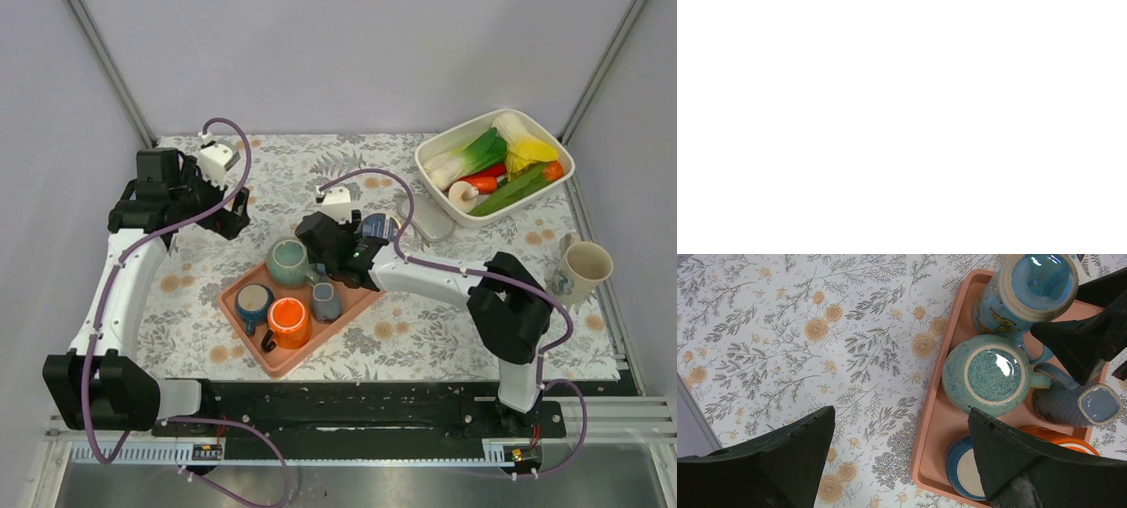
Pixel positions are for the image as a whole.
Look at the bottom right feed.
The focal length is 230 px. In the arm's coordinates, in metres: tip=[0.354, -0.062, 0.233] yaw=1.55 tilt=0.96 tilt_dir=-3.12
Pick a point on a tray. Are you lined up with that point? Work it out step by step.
Tray: pixel (932, 429)
Where the gripper would land, going straight down: (910, 406)
Error right in the picture: about 0.035 m
Error up in the picture: about -0.034 m
Picture right, in the arm's axes = (cos(yaw), sin(yaw)) = (cos(1.55), sin(1.55)) = (0.021, 1.000)
Picture up, in the arm's axes = (-sin(yaw), cos(yaw)) = (-1.000, 0.021)
Move = error right * picture right + error up * picture up = 0.035 * (0.021, 1.000) + (-0.034) * (-1.000, 0.021) = (0.035, 0.034) m
New position = tip + move = (0.354, -0.062) + (0.035, 0.034) = (0.389, -0.028) m
Distance to move = sqrt(0.035^2 + 0.034^2) = 0.049 m
Lined up (within 0.02 m)? 0.049 >= 0.02, so no
